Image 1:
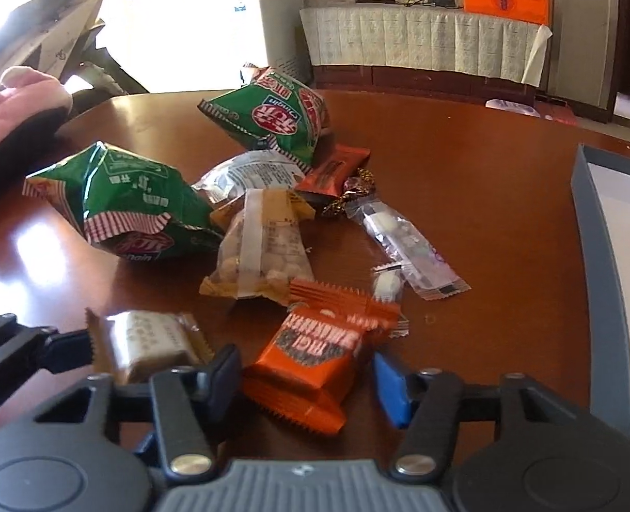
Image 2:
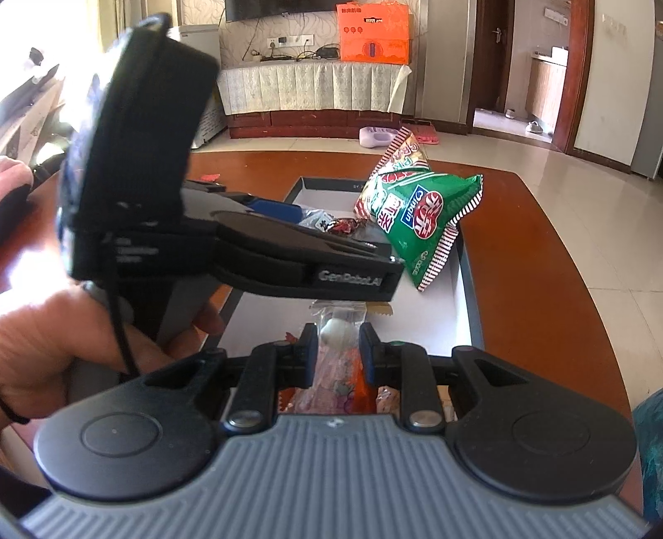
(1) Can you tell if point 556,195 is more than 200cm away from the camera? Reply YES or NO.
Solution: NO
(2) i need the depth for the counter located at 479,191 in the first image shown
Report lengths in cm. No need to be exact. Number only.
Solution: 29
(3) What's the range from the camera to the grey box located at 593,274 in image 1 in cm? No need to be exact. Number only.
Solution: 18
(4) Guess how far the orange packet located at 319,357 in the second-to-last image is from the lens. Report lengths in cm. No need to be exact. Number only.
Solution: 16
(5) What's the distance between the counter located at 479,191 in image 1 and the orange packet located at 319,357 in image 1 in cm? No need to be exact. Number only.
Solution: 21
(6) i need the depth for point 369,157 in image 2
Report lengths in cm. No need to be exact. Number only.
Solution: 49
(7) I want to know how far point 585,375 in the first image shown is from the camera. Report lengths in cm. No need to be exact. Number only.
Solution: 15
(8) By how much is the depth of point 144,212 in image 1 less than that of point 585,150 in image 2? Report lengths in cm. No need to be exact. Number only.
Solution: 174
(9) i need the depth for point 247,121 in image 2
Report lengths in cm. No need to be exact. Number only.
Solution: 190
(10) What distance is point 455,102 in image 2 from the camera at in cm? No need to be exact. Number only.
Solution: 194
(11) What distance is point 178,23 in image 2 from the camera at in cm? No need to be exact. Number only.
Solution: 175
